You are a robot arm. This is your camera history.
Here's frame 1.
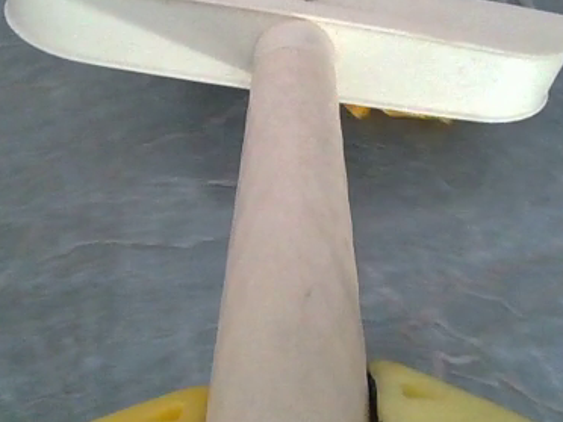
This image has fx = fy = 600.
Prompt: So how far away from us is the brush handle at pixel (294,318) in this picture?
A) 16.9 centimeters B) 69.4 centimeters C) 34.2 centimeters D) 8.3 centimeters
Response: D)

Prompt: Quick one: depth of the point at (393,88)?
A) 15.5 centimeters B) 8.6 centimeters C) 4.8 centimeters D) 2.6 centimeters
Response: A)

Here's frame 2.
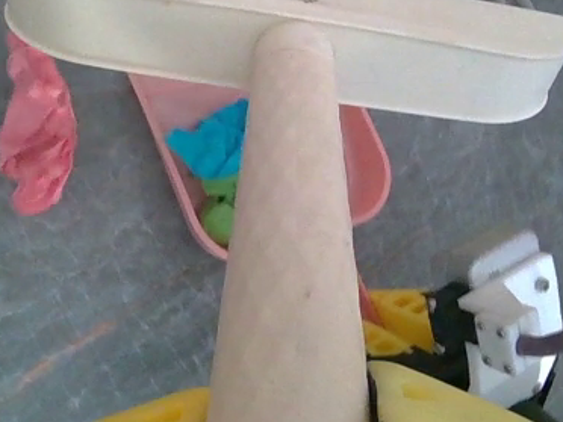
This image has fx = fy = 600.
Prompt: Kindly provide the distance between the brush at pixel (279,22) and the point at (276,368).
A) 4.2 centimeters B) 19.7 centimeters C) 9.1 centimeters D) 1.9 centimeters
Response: C)

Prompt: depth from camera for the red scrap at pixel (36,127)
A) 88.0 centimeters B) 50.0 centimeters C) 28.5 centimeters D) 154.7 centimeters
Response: C)

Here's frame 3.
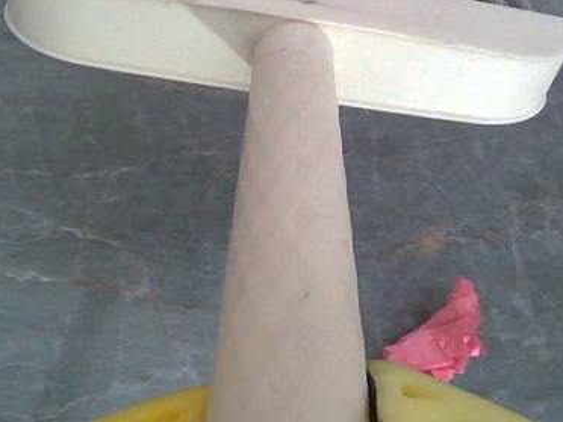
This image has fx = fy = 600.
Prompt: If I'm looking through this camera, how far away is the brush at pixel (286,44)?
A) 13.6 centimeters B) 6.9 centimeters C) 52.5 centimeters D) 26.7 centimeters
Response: A)

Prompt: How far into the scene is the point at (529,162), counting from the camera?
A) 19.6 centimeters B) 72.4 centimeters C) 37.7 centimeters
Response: C)

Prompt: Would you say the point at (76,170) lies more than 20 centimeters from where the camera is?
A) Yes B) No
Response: A)

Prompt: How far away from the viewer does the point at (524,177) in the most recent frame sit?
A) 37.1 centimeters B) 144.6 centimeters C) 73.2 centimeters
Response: A)

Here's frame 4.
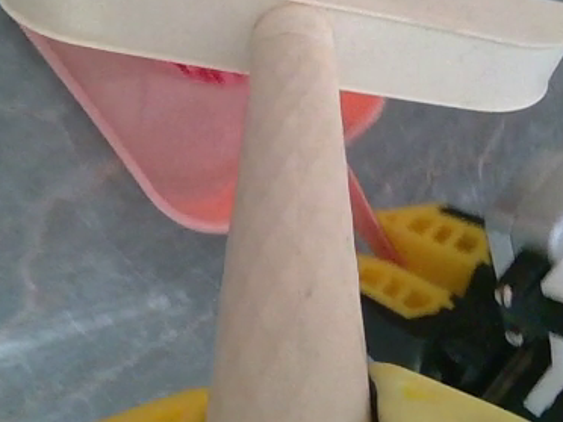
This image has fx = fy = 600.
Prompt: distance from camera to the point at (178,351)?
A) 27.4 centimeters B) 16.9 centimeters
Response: A)

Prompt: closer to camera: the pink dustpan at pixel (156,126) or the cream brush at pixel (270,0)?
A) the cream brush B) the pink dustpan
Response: A)

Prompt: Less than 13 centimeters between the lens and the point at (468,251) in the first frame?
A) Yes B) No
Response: B)

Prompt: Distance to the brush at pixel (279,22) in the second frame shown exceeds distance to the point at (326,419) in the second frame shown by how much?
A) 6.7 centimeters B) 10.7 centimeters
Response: A)

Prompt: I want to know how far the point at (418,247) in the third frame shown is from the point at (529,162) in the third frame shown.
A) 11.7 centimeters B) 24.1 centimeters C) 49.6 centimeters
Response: A)

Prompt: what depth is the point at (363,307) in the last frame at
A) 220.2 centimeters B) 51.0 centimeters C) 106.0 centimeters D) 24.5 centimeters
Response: D)

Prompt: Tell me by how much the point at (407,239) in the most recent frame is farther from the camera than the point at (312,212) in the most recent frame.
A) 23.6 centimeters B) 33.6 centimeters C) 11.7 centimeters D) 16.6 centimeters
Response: D)

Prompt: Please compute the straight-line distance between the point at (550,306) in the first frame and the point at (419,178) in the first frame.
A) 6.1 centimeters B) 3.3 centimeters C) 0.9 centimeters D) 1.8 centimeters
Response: A)

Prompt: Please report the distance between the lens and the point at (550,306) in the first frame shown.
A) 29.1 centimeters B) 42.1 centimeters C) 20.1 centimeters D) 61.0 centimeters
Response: C)

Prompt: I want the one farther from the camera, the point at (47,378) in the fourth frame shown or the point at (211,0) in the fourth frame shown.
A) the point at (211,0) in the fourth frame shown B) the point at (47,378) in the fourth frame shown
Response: B)

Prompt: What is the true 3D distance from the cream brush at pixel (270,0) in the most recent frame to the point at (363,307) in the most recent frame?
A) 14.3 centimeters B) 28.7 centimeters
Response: A)

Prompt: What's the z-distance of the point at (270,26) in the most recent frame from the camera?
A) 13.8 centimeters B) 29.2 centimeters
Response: A)

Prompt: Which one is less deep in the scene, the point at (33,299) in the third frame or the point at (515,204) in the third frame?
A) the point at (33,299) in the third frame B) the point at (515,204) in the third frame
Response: A)

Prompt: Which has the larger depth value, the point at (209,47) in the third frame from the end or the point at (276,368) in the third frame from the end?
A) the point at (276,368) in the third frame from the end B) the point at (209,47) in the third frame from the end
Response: B)

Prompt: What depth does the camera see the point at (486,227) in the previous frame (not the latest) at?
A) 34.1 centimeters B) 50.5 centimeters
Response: A)

